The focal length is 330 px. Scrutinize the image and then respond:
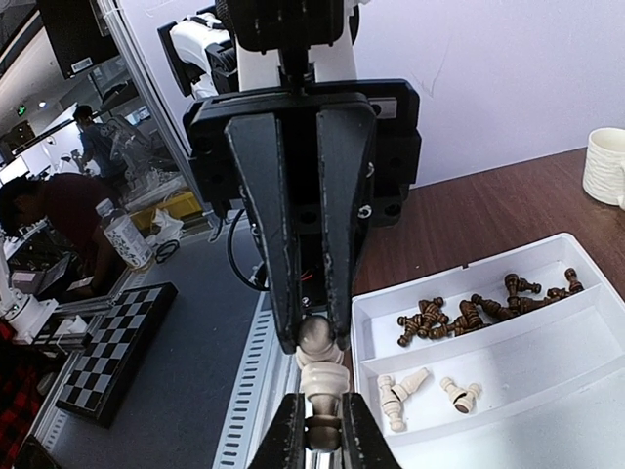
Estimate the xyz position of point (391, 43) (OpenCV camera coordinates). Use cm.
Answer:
(12.5, -31.9, 49.1)

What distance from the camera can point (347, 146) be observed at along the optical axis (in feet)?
0.339

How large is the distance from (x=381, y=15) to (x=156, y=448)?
705 mm

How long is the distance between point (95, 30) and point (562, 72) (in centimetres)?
97.9

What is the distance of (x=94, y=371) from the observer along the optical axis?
1.341 ft

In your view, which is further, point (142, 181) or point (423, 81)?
point (142, 181)

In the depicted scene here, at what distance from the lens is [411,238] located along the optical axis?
468 mm

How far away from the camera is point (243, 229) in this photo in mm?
667

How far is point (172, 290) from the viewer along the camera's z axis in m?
0.552

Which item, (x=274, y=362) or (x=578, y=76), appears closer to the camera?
(x=274, y=362)

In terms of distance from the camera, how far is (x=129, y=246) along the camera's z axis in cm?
65.7

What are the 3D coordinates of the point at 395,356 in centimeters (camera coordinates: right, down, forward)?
(7.4, 11.7, 29.2)

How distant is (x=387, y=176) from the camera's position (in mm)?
147

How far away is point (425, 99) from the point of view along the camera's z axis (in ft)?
1.771

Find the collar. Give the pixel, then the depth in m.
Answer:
[322,376], 0.090 m

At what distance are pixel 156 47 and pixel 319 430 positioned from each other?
0.666 m

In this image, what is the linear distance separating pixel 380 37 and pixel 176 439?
655 millimetres

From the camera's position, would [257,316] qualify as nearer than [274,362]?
No
